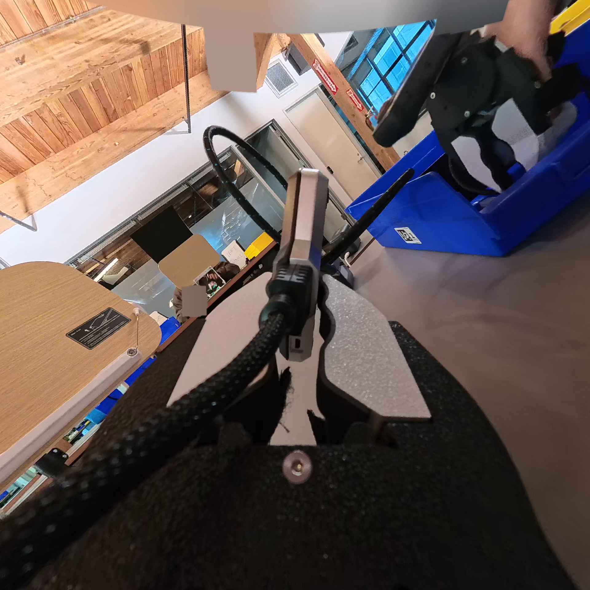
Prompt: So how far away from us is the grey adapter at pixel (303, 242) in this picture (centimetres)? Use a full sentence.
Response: The camera is separated from the grey adapter at pixel (303, 242) by 10.4 centimetres.

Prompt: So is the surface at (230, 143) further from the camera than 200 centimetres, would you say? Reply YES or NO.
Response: YES

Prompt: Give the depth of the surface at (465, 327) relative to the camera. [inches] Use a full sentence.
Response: Relative to the camera, the surface at (465, 327) sits at a depth of 7.6 inches.

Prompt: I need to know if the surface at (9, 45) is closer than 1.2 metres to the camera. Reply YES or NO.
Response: NO

